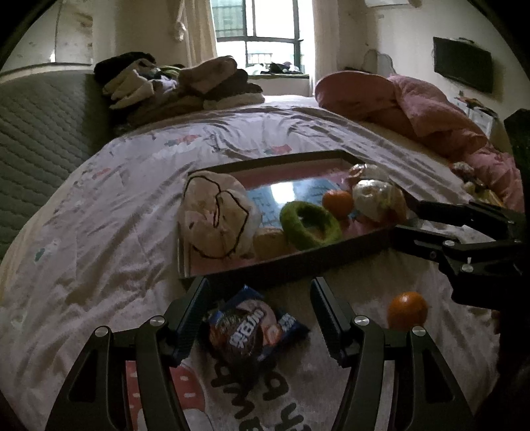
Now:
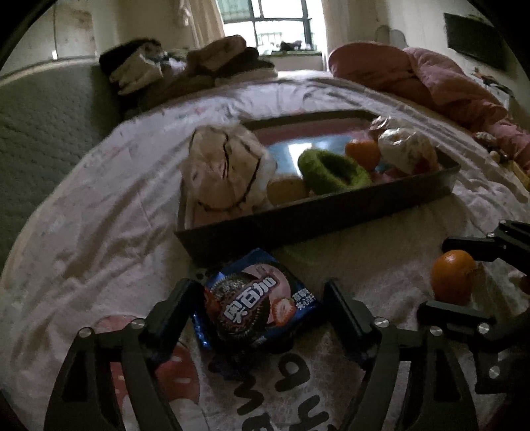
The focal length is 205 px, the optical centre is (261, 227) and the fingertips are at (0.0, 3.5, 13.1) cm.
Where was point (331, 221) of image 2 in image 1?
[305, 269]
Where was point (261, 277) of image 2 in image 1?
[252, 310]
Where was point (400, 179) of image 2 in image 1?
[367, 233]
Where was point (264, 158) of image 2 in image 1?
[252, 213]
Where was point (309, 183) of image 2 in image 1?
[288, 236]
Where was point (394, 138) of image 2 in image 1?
[367, 191]
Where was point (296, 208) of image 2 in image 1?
[277, 262]
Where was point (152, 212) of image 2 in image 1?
[149, 249]
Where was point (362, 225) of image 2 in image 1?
[335, 268]
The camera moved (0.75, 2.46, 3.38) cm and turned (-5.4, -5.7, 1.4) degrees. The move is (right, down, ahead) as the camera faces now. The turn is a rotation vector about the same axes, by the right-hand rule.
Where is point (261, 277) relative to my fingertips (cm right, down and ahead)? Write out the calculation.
In image 1: (252, 310)
Lens distortion: too large to triangulate
Depth ≈ 11.0 cm
Right of the camera = (x - centre x) * depth / focal length = (261 - 261) * 11.0 / 205 = 0.0 cm
Down from the camera = (y - centre y) * depth / focal length = (277 - 227) * 11.0 / 205 = 2.7 cm
Offset = (right, down, depth) - fingertips = (0.0, 2.7, 11.0) - (0.0, 3.5, 13.1) = (0.0, -0.8, -2.1) cm
Between the fingers? maybe
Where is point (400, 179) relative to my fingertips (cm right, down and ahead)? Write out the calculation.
In image 1: (367, 233)
Lens distortion: too large to triangulate
Depth ≈ 13.2 cm
Right of the camera ≈ 11.0 cm
Down from the camera ≈ -3.8 cm
Offset = (right, down, depth) - fingertips = (11.0, -3.8, 13.2) - (0.0, 3.5, 13.1) = (11.0, -7.3, 0.1) cm
Between the fingers? no
